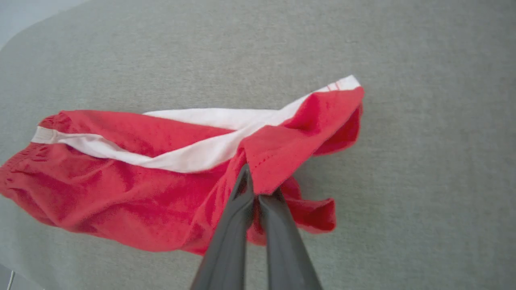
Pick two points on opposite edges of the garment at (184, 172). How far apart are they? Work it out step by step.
Real size ≈ 13.1 cm
Edge pixels: (177, 110), (195, 253)
Apparent size = √((195 − 177)² + (253 − 110)²) = 144 px
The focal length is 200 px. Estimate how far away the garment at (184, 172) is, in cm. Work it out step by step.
Distance = focal length × real size / apparent size = 200 × 13.1 / 144 = 18.2 cm
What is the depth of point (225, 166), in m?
0.165
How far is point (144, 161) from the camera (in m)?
0.181
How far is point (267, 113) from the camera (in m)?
0.167
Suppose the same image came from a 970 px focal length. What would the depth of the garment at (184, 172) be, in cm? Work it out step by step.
Distance = focal length × real size / apparent size = 970 × 13.1 / 144 = 88.2 cm
